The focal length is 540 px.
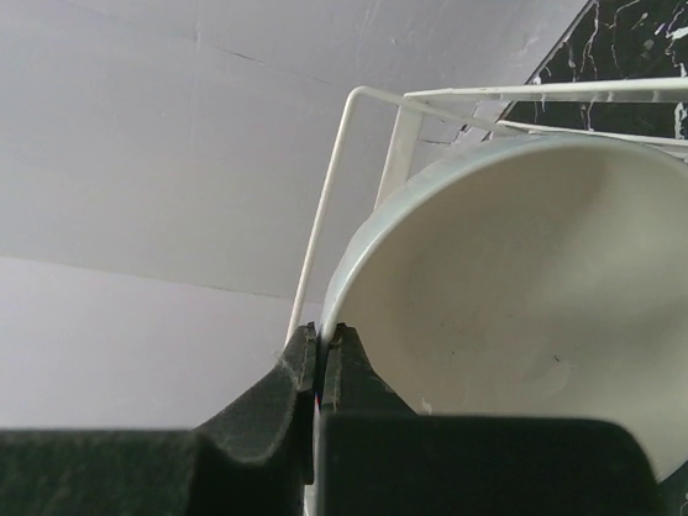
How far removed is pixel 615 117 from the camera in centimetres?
28.3

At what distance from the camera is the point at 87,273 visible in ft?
2.397

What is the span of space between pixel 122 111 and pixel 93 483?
50.9cm

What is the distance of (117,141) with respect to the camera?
51.6 centimetres

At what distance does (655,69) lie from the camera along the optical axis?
263mm

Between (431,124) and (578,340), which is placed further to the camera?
(431,124)

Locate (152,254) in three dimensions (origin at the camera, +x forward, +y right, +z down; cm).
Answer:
(69.8, -24.7, -0.4)

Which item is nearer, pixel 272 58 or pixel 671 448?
pixel 671 448

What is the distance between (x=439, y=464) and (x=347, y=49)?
1.370 ft

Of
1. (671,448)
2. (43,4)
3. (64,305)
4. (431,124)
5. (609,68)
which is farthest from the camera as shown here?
(64,305)

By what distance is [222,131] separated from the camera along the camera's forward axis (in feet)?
1.630

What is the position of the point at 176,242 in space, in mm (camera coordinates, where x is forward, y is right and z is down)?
(667, -207, -19)

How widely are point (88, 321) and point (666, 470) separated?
2.293 feet

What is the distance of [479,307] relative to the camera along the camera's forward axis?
174 millimetres

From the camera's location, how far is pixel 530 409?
0.587 feet

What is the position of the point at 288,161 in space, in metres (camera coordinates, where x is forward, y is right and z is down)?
(0.526, -0.054, -0.094)

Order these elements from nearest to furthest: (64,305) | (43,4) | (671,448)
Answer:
1. (671,448)
2. (43,4)
3. (64,305)

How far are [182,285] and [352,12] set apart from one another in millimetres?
491

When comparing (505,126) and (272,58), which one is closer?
(505,126)

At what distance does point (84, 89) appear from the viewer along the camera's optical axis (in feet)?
1.523

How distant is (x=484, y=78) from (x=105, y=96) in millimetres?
320

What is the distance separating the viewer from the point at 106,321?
2.329 feet
